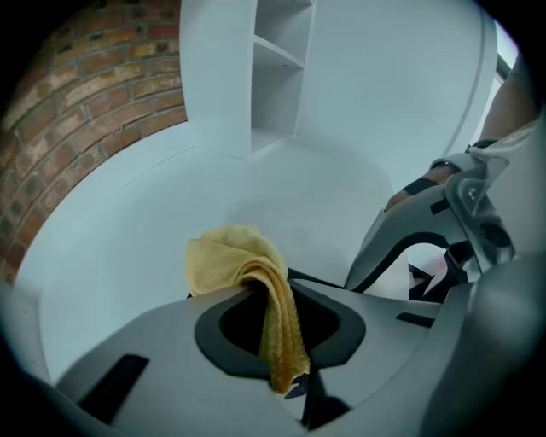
> how far between the spot at 299,329 and the spot at 208,177
Measure in cm. Answer in a sentence.
Measured in 3D, the distance from the spot at 299,329 to the spot at 208,177 is 26.8cm.
> How far is the spot at 223,203 from me, looking through this camera, in cm? Tell me briefly.
The camera is separated from the spot at 223,203 by 19.0cm.
> Please tell me the depth of the spot at 299,329 as seen from the camera. Measure in cm. Answer in a sentence.
In this image, the depth of the spot at 299,329 is roughly 8.2cm.
> Work out how far the spot at 208,177 is from the camera's viewpoint. Measure in cm. Answer in a sentence.
The distance from the camera to the spot at 208,177 is 23.1cm.
> I'm checking: the spot at 303,243 further than 26cm from the camera?
No
> How far is the spot at 340,275 from me, looking through this camera, in cm? Answer in a sentence.
By my estimate, the spot at 340,275 is 13.2cm from the camera.
